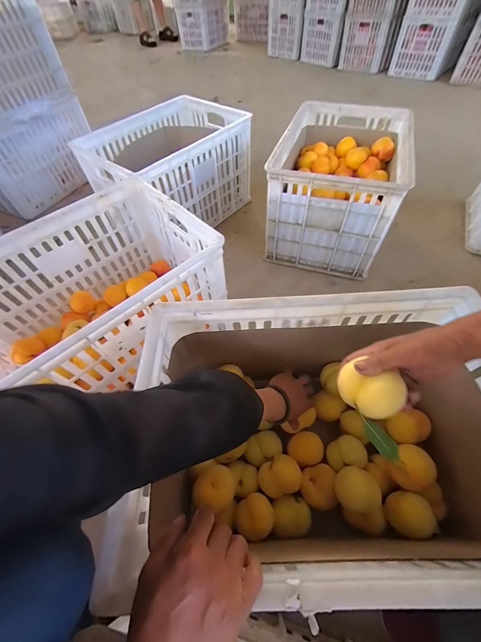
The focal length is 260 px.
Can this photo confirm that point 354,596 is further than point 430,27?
No

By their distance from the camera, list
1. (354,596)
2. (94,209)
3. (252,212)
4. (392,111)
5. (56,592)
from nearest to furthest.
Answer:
(56,592), (354,596), (94,209), (392,111), (252,212)

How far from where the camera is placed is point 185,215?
22.07 inches

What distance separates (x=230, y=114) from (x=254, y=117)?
1447 millimetres

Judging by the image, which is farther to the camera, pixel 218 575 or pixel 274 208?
pixel 274 208

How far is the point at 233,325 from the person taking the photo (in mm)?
457

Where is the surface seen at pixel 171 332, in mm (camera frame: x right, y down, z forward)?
(-118, 20, 445)

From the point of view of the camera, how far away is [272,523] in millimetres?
434

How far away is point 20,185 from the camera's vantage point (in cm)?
105.6

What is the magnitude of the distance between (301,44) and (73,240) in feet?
8.35

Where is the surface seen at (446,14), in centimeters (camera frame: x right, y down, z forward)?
(119.1, -176.6, 151.2)

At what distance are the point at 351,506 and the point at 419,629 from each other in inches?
7.04

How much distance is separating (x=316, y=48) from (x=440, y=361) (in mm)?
2750

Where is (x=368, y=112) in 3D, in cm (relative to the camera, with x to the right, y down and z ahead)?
(42.3, -68.7, 86.2)

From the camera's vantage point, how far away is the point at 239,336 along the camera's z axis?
1.545 ft

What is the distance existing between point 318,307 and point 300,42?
8.783ft

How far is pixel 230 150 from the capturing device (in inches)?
34.73

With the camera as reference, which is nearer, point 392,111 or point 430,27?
point 392,111

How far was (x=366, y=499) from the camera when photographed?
0.42m

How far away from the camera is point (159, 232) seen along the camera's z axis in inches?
29.51

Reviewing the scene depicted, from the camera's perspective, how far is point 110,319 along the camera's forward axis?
42.7 cm

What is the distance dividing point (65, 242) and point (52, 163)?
781mm

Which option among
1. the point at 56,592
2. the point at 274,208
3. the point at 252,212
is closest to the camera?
the point at 56,592
